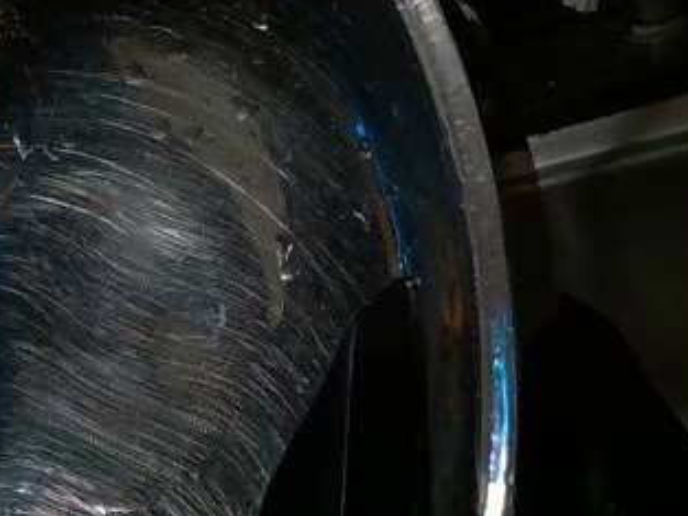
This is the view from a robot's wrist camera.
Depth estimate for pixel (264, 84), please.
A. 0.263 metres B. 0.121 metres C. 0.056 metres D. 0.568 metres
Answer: B
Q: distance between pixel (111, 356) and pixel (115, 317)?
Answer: 0.006 metres
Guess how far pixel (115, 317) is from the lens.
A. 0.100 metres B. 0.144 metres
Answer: B
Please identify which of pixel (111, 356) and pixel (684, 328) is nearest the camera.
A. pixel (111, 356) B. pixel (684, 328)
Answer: A
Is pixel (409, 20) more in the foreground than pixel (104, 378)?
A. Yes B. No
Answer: A
